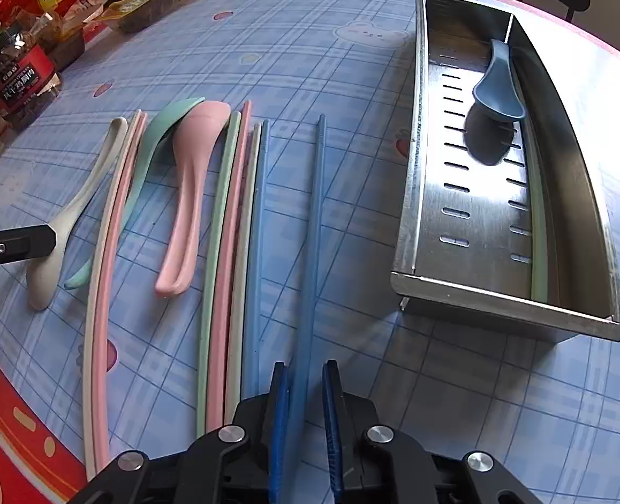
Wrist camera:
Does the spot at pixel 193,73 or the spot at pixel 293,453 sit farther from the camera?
spot at pixel 193,73
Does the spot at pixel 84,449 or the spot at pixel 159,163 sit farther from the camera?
spot at pixel 159,163
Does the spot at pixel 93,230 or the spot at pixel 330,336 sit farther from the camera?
spot at pixel 93,230
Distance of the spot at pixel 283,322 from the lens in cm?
14.0
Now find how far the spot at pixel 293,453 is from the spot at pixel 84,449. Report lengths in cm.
10.8
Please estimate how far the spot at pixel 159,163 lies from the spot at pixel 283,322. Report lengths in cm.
13.8
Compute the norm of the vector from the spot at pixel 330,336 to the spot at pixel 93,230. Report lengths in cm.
16.4
